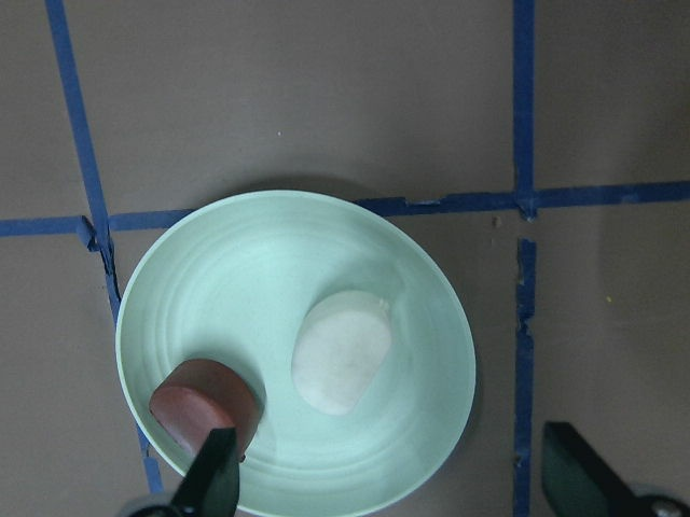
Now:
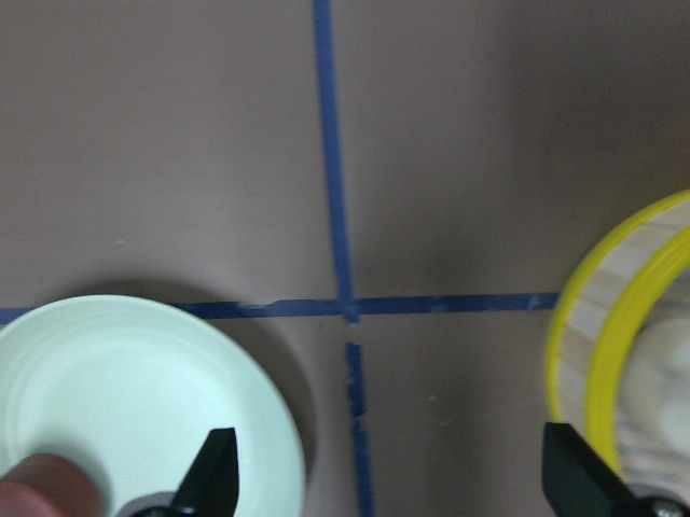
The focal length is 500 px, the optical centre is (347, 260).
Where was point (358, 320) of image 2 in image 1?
[536, 214]
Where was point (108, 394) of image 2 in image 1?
[264, 297]
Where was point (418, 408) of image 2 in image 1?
[595, 309]
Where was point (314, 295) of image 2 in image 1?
[487, 188]
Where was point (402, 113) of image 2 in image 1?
out of view
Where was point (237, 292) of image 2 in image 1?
[402, 186]
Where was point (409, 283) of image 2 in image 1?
[598, 172]
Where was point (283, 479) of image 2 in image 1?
[452, 381]
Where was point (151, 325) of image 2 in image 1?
[311, 224]
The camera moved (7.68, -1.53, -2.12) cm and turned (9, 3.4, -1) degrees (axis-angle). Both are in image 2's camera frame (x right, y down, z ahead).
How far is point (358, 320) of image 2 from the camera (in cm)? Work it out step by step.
In image 1: (536, 214)
Lens distortion: small
Without the rotation = (536, 214) rotated by (-9, -3.4, 1) degrees = (503, 296)
Disparity in x = 503 - 358 = 145 px
Pixels from centre = 503 - 347 = 156 px
Depth = (focal length * move right - pixels from centre * move ahead) / disparity = (500 * 7.68 - 156 * (-2.12)) / 145 = (3840 - (-330.72)) / 145 = 4170.72 / 145 = 28.8 cm
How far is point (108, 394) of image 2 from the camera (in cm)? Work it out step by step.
In image 1: (264, 297)
Lens distortion: small
Without the rotation = (264, 297) rotated by (-9, -3.4, 1) degrees = (229, 377)
Disparity in x = 229 - 108 = 121 px
Pixels from centre = 229 - 347 = -118 px
Depth = (focal length * move right - pixels from centre * move ahead) / disparity = (500 * 7.68 - (-118) * (-2.12)) / 121 = (3840 - 250.16) / 121 = 3589.84 / 121 = 29.7 cm
